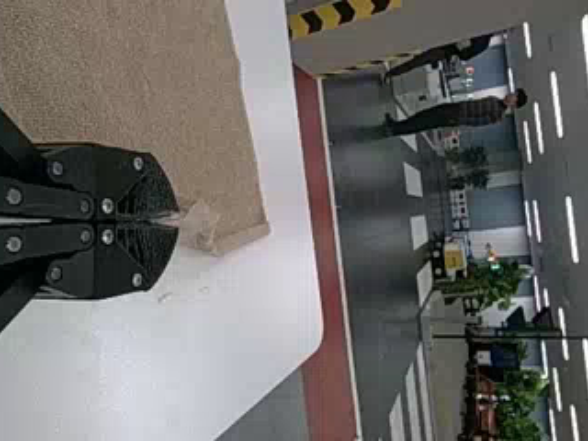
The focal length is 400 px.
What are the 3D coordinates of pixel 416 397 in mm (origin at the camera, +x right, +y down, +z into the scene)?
(1616, 2343, 5189)

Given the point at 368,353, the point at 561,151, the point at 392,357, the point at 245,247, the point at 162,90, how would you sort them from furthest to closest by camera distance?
the point at 561,151 > the point at 392,357 > the point at 368,353 > the point at 245,247 > the point at 162,90

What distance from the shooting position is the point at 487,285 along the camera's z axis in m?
7.995

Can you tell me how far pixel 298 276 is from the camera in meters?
0.557

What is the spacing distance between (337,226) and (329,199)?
0.246 meters

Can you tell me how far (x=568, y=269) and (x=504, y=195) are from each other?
16.008 ft

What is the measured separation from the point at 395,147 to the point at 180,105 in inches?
233.69

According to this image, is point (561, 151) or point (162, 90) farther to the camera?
point (561, 151)

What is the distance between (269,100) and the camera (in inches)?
21.27

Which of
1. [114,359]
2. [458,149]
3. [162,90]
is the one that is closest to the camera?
[114,359]

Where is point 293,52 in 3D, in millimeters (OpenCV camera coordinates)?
(-4, -1068, 2524)

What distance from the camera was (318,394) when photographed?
8.709ft

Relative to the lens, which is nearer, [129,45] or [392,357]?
[129,45]

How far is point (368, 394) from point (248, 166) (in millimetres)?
3518

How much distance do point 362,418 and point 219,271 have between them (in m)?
3.384

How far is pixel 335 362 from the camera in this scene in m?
2.960

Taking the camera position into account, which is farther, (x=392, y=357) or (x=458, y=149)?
(x=458, y=149)

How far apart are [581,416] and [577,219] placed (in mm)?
4288

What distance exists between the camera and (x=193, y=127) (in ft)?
1.261

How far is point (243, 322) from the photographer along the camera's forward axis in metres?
0.425

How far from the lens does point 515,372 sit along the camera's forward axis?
37.520ft

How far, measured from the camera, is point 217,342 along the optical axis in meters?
0.383

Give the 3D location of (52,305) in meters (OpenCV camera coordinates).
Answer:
(-0.147, 0.052, 0.249)
